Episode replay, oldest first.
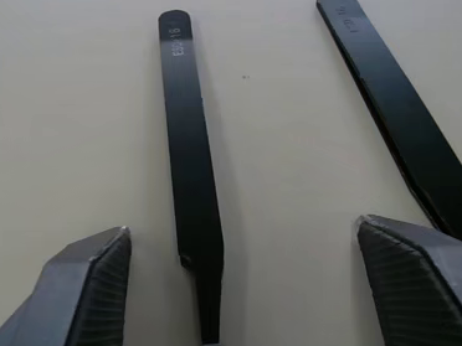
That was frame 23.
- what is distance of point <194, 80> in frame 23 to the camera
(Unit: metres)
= 0.127
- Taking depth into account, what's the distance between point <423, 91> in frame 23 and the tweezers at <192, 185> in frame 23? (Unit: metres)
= 0.065
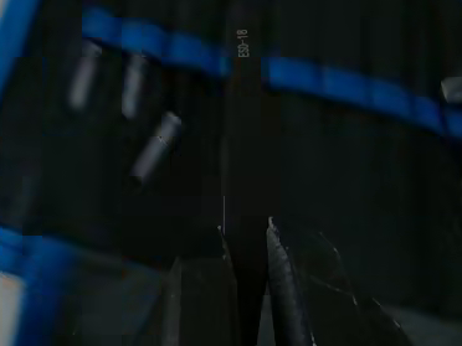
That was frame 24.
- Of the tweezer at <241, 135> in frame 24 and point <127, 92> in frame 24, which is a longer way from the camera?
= point <127, 92> in frame 24
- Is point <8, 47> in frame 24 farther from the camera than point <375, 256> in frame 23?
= yes
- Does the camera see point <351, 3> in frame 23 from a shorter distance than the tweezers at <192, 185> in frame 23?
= no
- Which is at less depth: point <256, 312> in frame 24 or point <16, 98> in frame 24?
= point <256, 312> in frame 24
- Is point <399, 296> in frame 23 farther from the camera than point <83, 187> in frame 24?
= no
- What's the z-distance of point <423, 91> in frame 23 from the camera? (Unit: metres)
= 0.127
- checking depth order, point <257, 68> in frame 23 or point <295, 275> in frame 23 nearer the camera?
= point <295, 275> in frame 23
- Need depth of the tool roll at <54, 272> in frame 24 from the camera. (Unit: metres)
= 0.129
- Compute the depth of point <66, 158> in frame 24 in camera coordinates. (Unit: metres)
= 0.145
